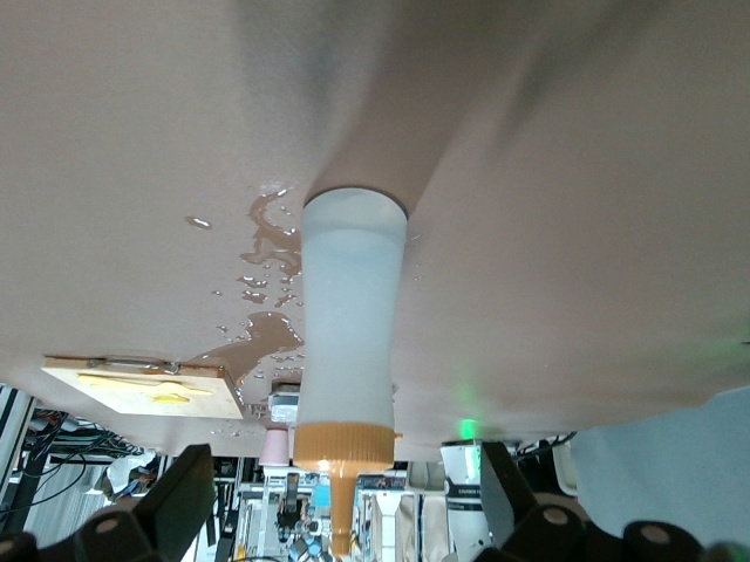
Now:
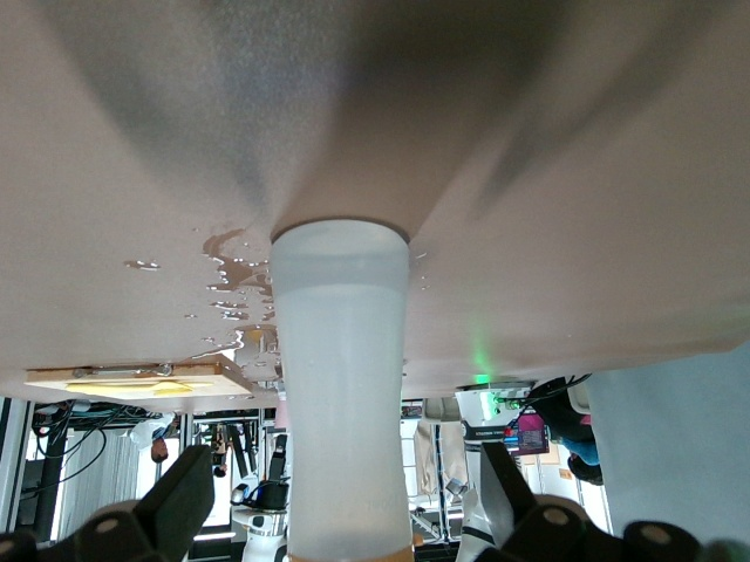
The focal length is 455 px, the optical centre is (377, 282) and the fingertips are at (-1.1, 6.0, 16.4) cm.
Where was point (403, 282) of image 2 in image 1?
[402, 244]
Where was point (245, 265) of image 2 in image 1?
[277, 232]
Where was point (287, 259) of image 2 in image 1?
[317, 216]
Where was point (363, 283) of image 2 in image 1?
[372, 234]
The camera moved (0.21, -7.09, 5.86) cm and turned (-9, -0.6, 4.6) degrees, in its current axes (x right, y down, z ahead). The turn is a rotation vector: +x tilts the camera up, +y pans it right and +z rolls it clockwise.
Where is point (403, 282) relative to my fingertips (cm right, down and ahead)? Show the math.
In image 1: (402, 244)
Lens distortion: small
With the camera's turn undone = (402, 244) rotated by (9, 0.6, -4.6) degrees = (401, 168)
Disparity in y = 168 - 282 = -114 px
Pixels from centre = 168 - 282 = -114 px
Depth = (focal length * move down - pixels from centre * move ahead) / disparity = (455 * (-7.09) - (-114) * 5.86) / (-114) = (-3225.95 - (-668.04)) / (-114) = -2557.91 / (-114) = 22.4 cm
Right of the camera = (x - centre x) * depth / focal length = (403 - 377) * 22.4 / 455 = 1.3 cm
Down from the camera = (y - centre y) * depth / focal length = (282 - 282) * 22.4 / 455 = 0.0 cm
Offset = (right, down, depth) - fingertips = (1.3, 0.0, 22.4) - (-1.1, 6.0, 16.4) = (2.4, -6.0, 6.0) cm
Between the fingers? no
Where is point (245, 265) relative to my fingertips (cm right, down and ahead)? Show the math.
In image 1: (277, 232)
Lens distortion: small
With the camera's turn undone = (277, 232) rotated by (9, 0.6, -4.6) degrees = (272, 166)
Disparity in y = 166 - 265 = -99 px
Pixels from centre = 166 - 282 = -116 px
Depth = (focal length * move down - pixels from centre * move ahead) / disparity = (455 * (-7.09) - (-116) * 5.86) / (-99) = (-3225.95 - (-679.76)) / (-99) = -2546.19 / (-99) = 25.7 cm
Right of the camera = (x - centre x) * depth / focal length = (245 - 377) * 25.7 / 455 = -7.5 cm
Down from the camera = (y - centre y) * depth / focal length = (265 - 282) * 25.7 / 455 = -1.0 cm
Offset = (right, down, depth) - fingertips = (-7.5, -1.0, 25.7) - (-1.1, 6.0, 16.4) = (-6.4, -7.0, 9.3) cm
Between the fingers? no
